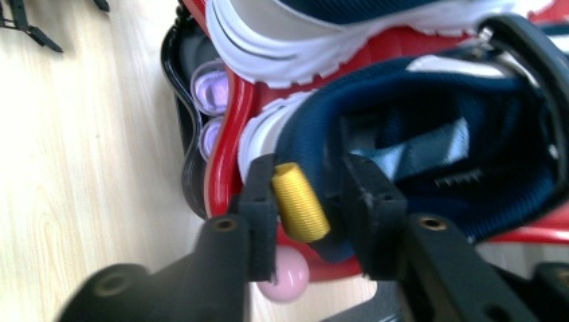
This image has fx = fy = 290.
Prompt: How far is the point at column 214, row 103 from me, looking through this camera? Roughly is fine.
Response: 36cm.

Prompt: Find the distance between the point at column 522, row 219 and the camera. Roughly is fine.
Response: 12cm.

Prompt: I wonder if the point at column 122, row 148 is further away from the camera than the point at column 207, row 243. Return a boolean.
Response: True

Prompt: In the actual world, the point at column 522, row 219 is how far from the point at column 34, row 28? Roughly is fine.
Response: 53cm.

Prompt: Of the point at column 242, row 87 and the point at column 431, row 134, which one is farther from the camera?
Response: The point at column 242, row 87.

